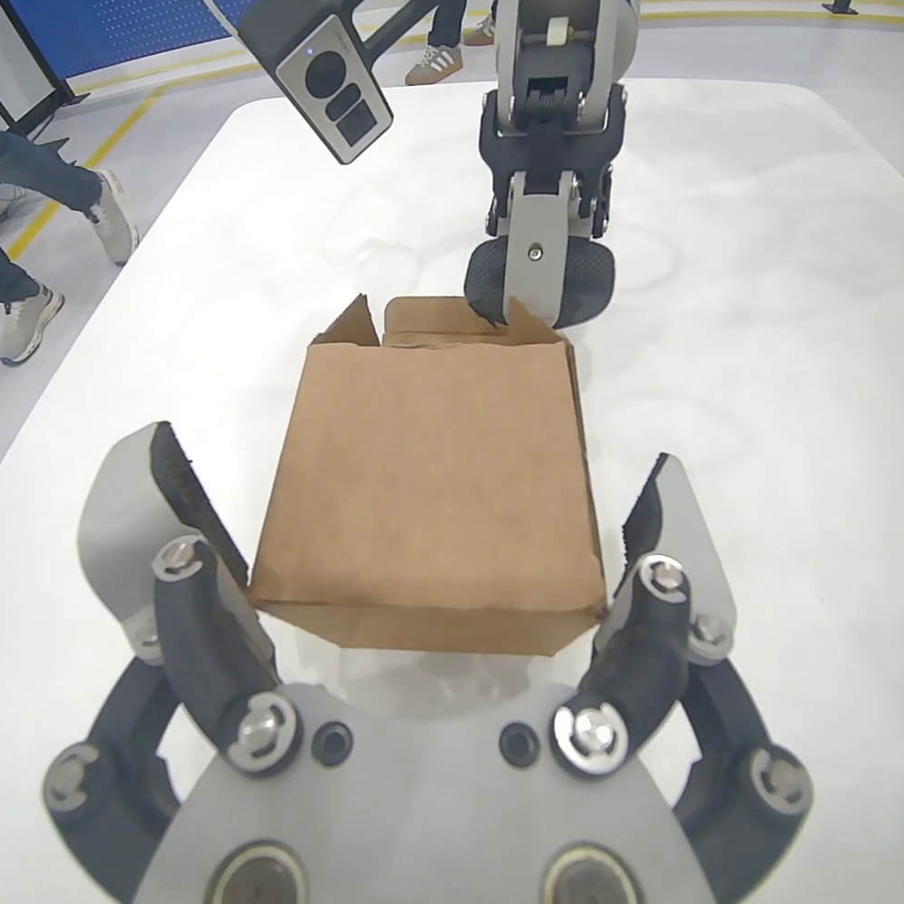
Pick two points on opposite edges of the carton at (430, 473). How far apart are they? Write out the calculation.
Actual size ≈ 7.9 cm
Endpoints: (278, 467), (589, 480)
Size in pixels = √((589 − 278)² + (480 − 467)²) = 311 px
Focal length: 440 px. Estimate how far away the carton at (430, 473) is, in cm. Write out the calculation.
Depth = focal length × actual size ÷ size in pixels = 440 × 7.9 ÷ 311 = 11.2 cm
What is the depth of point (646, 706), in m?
0.063
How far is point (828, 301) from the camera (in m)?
0.241
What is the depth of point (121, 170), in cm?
186.5
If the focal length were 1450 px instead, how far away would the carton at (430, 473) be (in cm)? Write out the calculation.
Depth = focal length × actual size ÷ size in pixels = 1450 × 7.9 ÷ 311 = 36.8 cm
